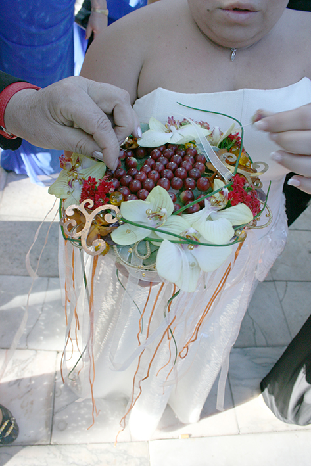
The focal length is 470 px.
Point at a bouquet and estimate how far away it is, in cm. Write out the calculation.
Position in the image: (165, 200)
Edges: (60, 215), (260, 188)
Apparent size = √((260 − 60)² + (215 − 188)²) = 202 px
Real size ≈ 25.6 cm
Distance = focal length × real size / apparent size = 470 × 25.6 / 202 = 59.6 cm
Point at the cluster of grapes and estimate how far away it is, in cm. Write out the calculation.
Position in the image: (162, 174)
Edges: (116, 169), (208, 179)
Apparent size = √((208 − 116)² + (179 − 169)²) = 93 px
Real size ≈ 12.5 cm
Distance = focal length × real size / apparent size = 470 × 12.5 / 93 = 63.2 cm
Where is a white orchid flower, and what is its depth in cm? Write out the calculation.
Position in the image: (194, 254)
Edges: (161, 276), (231, 226)
Apparent size = √((231 − 161)² + (276 − 226)²) = 86 px
Real size ≈ 10.5 cm
Distance = focal length × real size / apparent size = 470 × 10.5 / 86 = 57.4 cm
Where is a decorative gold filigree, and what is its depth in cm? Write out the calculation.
Position in the image: (89, 219)
Edges: (66, 234), (119, 210)
Apparent size = √((119 − 66)² + (234 − 210)²) = 58 px
Real size ≈ 7.2 cm
Distance = focal length × real size / apparent size = 470 × 7.2 / 58 = 58.3 cm
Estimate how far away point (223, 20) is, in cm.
70.0
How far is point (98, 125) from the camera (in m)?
0.597
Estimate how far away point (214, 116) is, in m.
0.775
